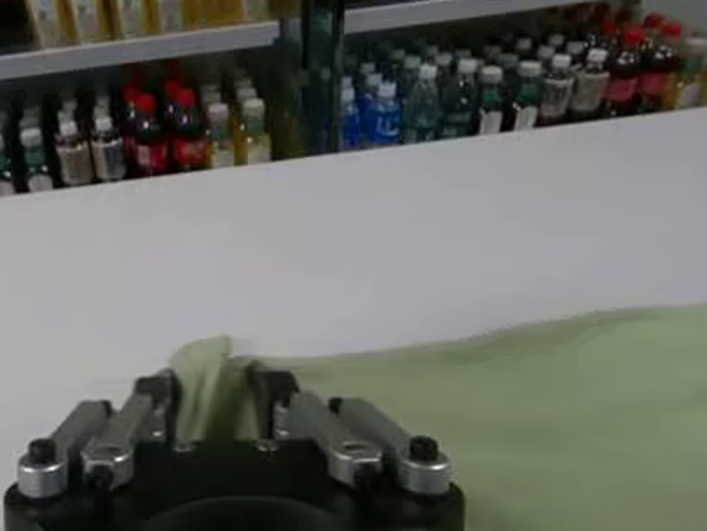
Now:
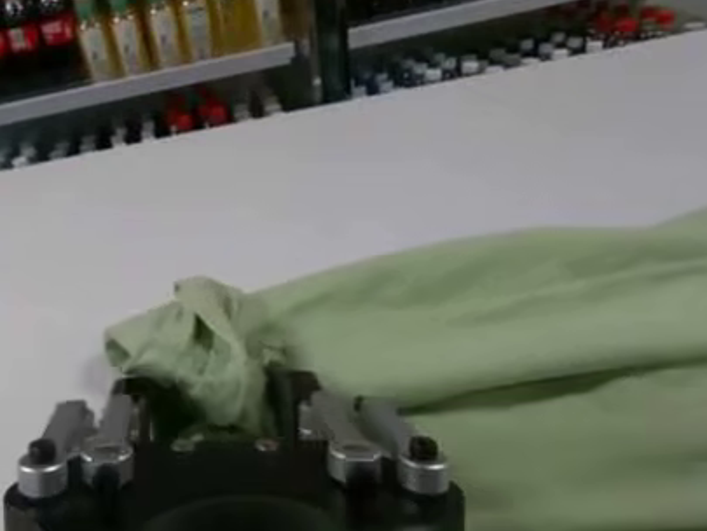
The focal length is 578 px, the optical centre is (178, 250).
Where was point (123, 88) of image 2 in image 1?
[75, 57]
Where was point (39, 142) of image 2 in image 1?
out of view
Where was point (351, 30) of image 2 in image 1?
[346, 14]
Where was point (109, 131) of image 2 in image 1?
[55, 104]
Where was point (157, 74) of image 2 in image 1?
[118, 44]
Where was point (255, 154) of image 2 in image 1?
[285, 249]
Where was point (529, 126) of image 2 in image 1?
[706, 250]
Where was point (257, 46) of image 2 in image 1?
[236, 21]
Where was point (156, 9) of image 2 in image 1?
out of view
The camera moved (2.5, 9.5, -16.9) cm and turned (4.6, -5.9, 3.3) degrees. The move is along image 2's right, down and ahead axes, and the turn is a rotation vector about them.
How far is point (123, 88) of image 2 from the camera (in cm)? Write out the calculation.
Match in image 1: (75, 57)
Lens distortion: small
With the camera's turn undone = (75, 57) rotated by (-4.6, 5.9, -3.3) degrees = (128, 114)
Disparity in y = 114 − 88 = 26 px
Pixels from centre = 114 − 250 = -136 px
Depth = (focal length × move down − pixels from centre × move ahead) ÷ disparity = (578 × 9.5 − (-136) × (-16.9)) ÷ 26 = (5491 − 2298.4) ÷ 26 = 3192.6 ÷ 26 = 122.8 cm
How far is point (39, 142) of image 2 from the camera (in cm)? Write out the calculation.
Match in image 1: out of view, so can't triangulate
Depth ≈ 147.4 cm
